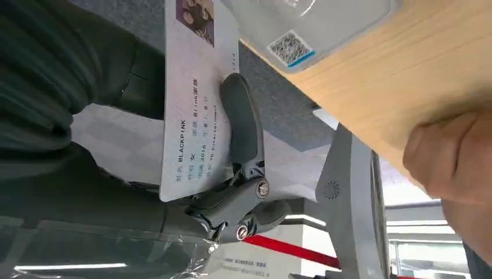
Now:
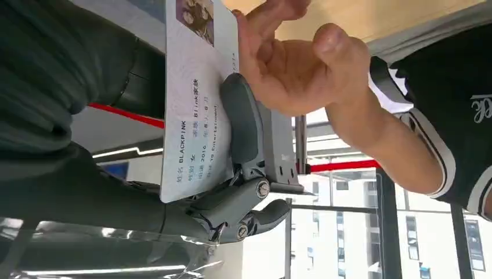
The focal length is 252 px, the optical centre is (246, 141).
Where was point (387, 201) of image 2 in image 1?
out of view
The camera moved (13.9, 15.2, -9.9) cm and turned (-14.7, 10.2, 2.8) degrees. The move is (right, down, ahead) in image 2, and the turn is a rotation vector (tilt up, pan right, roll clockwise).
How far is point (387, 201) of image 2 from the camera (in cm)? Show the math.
In image 1: out of view, so can't triangulate
Depth: about 289.2 cm
